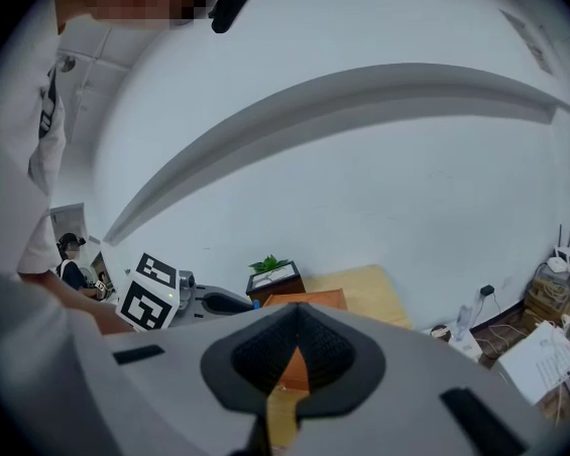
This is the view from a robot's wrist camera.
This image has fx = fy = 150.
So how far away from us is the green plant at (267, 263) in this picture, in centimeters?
72.1
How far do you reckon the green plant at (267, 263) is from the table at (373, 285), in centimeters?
47.2
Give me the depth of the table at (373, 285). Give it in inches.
18.9
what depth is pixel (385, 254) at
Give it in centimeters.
58.0
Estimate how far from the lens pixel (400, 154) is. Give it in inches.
18.9
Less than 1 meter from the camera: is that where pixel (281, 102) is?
Yes.
